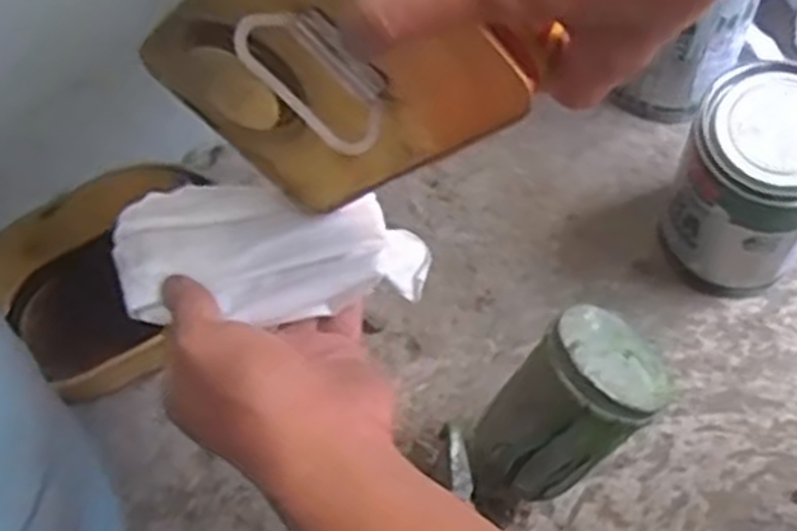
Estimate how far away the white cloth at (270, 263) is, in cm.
43.3
